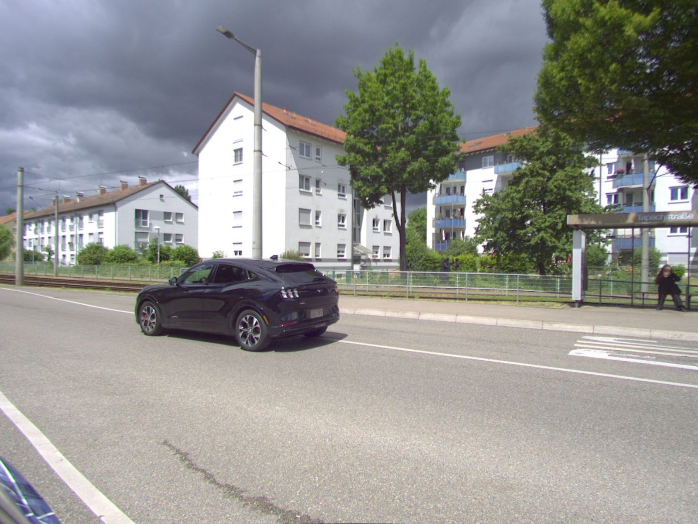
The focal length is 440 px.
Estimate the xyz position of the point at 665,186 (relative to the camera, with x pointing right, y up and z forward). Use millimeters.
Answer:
(26793, 6247, 36454)

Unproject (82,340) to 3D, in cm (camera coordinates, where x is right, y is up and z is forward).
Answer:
(-525, -150, 867)

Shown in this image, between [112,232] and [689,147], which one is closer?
[689,147]

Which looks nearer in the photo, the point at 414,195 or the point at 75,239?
the point at 414,195

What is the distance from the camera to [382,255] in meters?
44.6

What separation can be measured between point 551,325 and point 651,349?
2.39 meters

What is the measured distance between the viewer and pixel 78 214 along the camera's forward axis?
6126cm

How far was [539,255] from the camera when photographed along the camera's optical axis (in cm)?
2416

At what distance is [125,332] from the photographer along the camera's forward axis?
30.9ft

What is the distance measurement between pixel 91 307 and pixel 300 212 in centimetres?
2229

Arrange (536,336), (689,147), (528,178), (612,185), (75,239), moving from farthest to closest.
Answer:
1. (75,239)
2. (612,185)
3. (528,178)
4. (689,147)
5. (536,336)

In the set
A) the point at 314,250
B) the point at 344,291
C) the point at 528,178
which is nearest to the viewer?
the point at 344,291

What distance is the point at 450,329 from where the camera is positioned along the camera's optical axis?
31.4ft

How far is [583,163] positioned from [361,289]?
24.1 meters

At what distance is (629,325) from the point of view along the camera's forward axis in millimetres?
8936

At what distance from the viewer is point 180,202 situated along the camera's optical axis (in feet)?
193

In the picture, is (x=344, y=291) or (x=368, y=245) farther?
(x=368, y=245)

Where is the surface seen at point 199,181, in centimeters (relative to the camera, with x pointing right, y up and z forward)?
(-1453, 764, 4264)

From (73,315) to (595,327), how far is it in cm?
1356

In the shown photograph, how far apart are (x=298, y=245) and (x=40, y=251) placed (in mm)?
59160

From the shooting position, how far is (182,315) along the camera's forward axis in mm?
8434

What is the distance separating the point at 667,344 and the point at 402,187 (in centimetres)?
2098

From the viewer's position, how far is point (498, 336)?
867 cm
